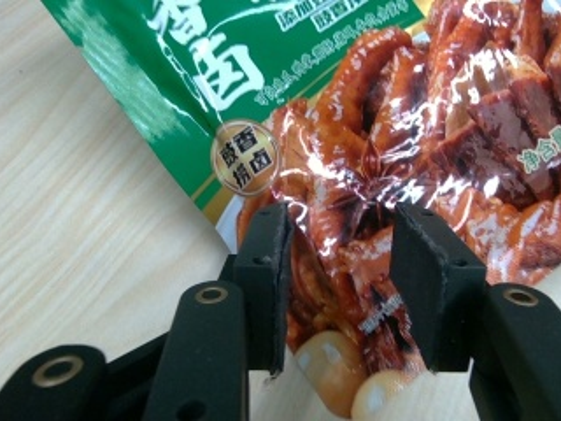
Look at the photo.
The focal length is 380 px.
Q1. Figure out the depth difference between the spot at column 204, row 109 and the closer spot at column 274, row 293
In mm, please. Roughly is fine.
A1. 57 millimeters

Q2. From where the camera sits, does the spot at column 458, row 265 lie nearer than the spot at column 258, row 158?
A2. yes

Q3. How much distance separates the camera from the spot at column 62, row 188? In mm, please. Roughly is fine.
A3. 171 millimeters

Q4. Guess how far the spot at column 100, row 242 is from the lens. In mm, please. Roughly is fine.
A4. 157 millimeters

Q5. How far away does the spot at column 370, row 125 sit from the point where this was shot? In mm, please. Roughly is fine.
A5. 127 millimeters

